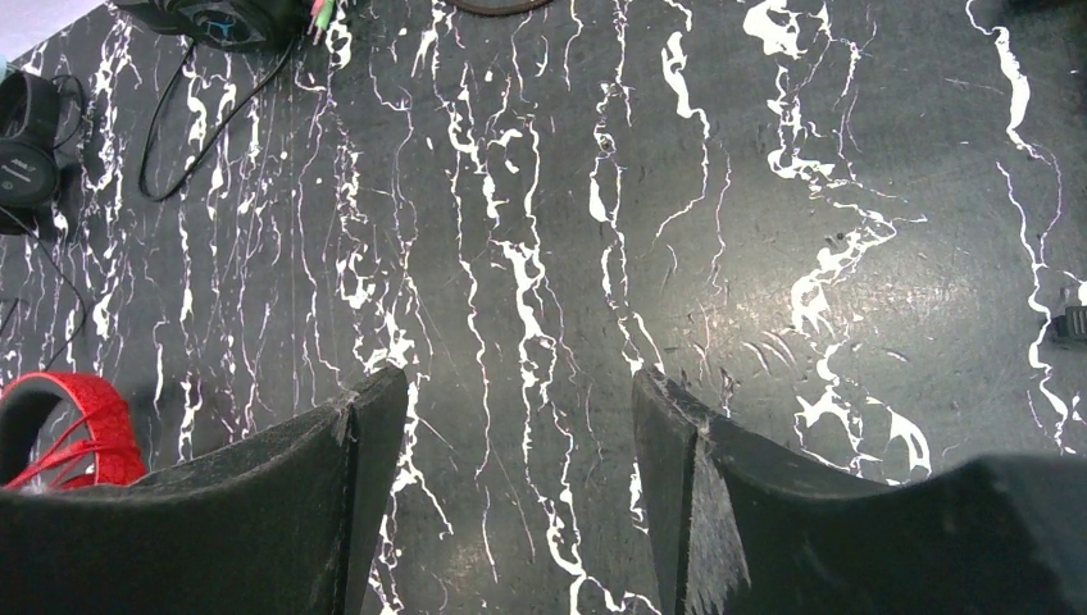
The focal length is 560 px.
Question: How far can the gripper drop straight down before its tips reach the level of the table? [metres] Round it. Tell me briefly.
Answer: The tool tip's height over the table is 0.16 m.

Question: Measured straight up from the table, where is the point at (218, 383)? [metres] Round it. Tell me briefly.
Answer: Relative to the table, the height of the point at (218, 383) is 0.00 m.

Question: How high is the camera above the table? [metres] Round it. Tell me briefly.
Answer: The camera is 0.30 m above the table.

